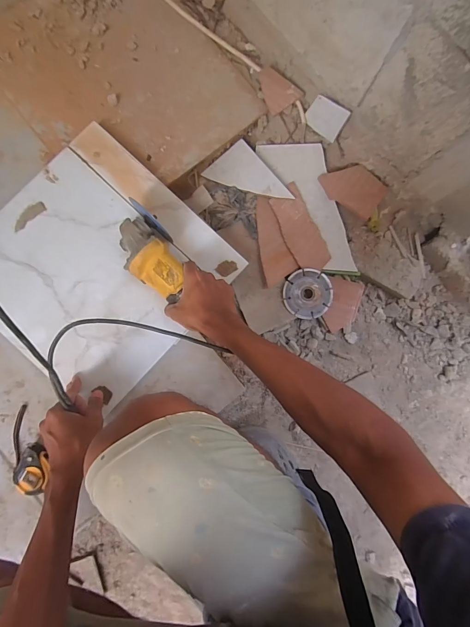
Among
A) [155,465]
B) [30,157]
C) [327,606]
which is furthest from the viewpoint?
[30,157]

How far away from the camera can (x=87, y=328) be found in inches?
23.35

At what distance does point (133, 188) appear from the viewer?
0.607 meters

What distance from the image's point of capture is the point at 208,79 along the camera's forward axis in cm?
67.5

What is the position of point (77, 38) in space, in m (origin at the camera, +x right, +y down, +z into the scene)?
(-0.324, -0.567, 0.663)

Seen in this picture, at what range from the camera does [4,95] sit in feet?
2.081

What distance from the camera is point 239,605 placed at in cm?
28.3

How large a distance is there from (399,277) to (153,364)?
1.643 ft

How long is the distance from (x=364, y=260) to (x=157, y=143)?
475 mm

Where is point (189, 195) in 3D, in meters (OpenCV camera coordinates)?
(-0.095, -0.246, 0.673)

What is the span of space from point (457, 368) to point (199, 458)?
62.9cm

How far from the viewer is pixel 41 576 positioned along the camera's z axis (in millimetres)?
355

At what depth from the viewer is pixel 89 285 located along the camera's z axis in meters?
0.601

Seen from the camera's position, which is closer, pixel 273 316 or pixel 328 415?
pixel 328 415

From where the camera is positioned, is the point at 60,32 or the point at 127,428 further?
the point at 60,32

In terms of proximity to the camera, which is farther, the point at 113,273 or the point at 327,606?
the point at 113,273

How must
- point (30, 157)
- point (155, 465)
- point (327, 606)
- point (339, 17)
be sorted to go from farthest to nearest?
point (30, 157) → point (339, 17) → point (327, 606) → point (155, 465)

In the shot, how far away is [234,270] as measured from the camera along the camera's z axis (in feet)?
1.994

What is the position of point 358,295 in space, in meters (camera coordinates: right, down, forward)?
(0.245, -0.035, 0.637)

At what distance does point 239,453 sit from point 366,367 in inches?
17.26

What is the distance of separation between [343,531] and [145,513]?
0.221 m

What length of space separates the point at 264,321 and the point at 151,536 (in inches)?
17.00

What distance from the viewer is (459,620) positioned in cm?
19.0
